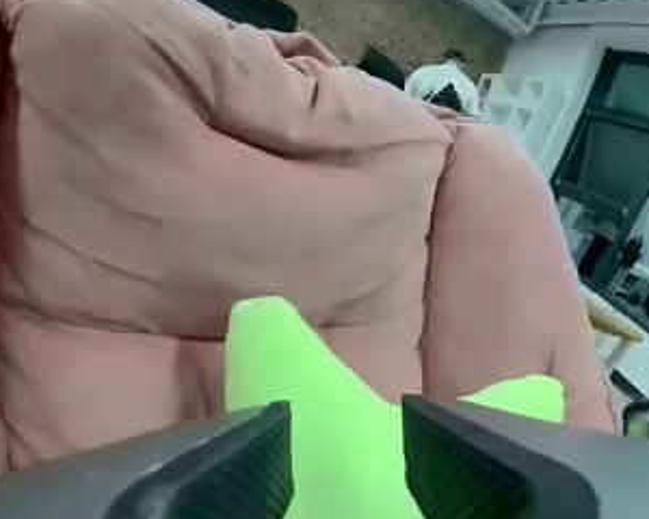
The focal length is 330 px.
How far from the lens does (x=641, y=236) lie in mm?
1944

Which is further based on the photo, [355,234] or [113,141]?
[355,234]

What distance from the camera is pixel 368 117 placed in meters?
0.23

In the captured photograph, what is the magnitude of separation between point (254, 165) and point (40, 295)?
0.14m

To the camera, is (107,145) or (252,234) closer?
(107,145)

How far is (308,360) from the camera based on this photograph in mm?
176

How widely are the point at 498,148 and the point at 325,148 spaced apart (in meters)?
0.24

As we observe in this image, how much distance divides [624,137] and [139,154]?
11.223 feet

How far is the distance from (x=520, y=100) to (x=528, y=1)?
1308mm

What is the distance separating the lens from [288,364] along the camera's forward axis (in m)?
0.17

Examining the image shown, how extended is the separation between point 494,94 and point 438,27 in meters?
0.93

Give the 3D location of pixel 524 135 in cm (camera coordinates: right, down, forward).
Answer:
(181.2, -111.6, 253.0)

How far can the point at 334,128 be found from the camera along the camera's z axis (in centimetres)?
21.0

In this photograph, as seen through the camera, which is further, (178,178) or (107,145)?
(178,178)

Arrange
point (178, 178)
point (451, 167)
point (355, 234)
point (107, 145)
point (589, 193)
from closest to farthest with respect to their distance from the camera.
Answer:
point (107, 145)
point (178, 178)
point (355, 234)
point (451, 167)
point (589, 193)

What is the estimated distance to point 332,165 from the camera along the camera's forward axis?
0.22 metres

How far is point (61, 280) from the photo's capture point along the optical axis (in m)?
0.15

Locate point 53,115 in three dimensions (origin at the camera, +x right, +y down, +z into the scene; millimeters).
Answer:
(-134, -68, 126)

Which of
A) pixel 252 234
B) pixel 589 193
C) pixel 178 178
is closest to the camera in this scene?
pixel 178 178

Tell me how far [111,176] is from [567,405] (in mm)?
401

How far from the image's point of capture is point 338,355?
273mm

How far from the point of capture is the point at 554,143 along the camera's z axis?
2.54 meters

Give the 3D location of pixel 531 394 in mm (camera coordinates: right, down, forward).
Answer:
(149, 101, 205)
